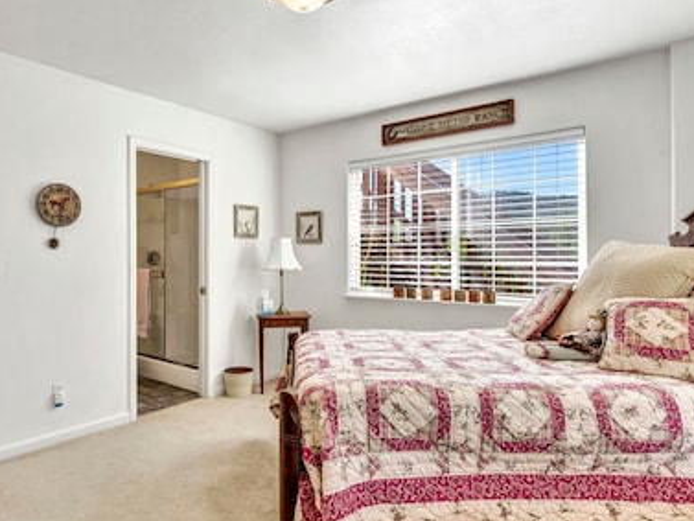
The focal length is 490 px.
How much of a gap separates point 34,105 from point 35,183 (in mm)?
490

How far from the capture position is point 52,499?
230 cm

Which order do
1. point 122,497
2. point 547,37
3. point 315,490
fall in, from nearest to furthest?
1. point 315,490
2. point 122,497
3. point 547,37

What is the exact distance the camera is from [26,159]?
9.31 ft

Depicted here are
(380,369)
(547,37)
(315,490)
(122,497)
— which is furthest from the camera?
(547,37)

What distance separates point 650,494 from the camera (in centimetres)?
177

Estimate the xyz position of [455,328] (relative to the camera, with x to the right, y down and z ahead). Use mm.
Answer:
(800, 525, 3994)

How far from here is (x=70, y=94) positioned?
306 cm

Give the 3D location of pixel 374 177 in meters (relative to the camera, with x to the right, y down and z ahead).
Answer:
(0.21, -0.74, 4.49)

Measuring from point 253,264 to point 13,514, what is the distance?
2.85 metres

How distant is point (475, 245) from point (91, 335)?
9.58 ft

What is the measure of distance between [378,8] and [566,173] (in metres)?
1.88

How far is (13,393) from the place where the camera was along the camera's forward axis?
2.77 metres

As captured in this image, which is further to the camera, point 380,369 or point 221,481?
point 221,481

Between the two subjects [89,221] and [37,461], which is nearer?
[37,461]

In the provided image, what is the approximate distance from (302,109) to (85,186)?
1.87 meters

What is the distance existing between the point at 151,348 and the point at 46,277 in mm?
2017

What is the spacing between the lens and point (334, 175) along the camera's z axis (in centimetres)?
464

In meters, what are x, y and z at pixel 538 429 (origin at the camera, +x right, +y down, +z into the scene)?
(0.61, 0.56, 1.75)

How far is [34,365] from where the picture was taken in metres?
2.88

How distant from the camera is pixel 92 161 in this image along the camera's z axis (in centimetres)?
321

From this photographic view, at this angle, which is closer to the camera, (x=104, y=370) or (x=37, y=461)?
(x=37, y=461)

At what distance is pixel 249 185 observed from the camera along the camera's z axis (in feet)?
15.0
